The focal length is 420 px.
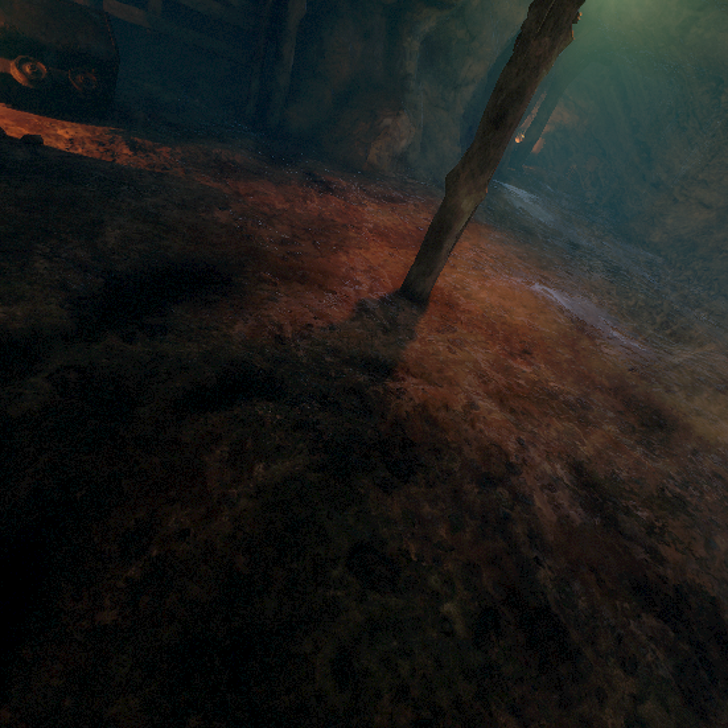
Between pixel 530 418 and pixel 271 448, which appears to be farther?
pixel 530 418

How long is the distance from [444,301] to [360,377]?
2.28 metres

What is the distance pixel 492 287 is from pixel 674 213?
9.86 metres

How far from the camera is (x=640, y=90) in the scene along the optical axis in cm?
1862

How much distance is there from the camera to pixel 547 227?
10415mm

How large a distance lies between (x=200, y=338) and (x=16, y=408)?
1.28m

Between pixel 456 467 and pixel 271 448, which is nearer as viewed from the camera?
pixel 271 448

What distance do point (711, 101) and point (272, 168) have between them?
14.3 metres

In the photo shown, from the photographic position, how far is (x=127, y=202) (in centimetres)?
432

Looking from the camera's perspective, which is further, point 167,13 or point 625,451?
point 167,13

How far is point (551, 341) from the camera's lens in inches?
219

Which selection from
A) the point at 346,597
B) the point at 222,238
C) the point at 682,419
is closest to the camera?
the point at 346,597

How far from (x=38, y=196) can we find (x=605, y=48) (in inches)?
666

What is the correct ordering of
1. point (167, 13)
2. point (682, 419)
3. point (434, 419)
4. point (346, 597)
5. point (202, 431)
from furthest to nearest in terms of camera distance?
point (167, 13), point (682, 419), point (434, 419), point (202, 431), point (346, 597)

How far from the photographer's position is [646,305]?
7.98 meters

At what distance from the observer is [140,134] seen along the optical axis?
591cm

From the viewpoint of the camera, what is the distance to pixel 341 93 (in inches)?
361

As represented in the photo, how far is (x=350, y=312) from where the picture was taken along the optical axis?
175 inches

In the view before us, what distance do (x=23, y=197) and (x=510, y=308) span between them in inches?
220

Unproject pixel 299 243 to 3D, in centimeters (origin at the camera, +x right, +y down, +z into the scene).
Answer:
(-82, -151, 521)

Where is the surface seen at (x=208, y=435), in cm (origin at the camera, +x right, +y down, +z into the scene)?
(-94, 43, 251)

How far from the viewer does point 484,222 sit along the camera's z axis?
28.7ft

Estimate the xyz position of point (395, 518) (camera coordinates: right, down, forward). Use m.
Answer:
(0.18, 0.93, 2.59)
